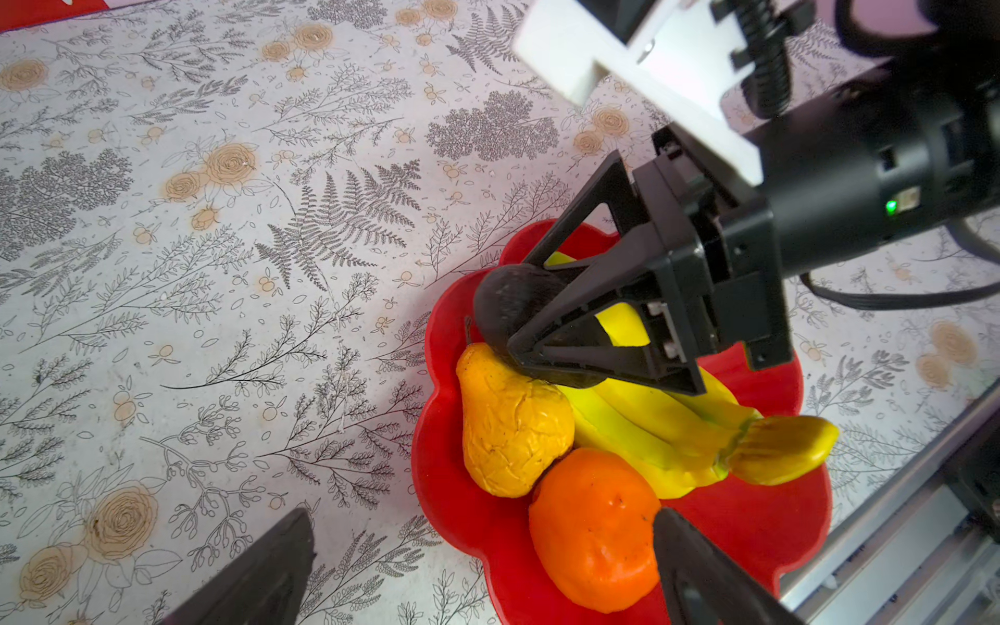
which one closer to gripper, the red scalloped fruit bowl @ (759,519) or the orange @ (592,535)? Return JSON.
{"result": "orange"}
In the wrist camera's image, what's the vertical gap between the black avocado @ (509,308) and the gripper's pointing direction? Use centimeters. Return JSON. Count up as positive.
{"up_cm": 1.1}
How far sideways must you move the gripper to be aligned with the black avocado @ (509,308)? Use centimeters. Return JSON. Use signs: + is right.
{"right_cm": 0.9}
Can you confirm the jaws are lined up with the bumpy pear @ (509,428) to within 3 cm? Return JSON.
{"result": false}
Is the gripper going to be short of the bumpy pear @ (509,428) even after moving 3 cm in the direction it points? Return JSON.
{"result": true}
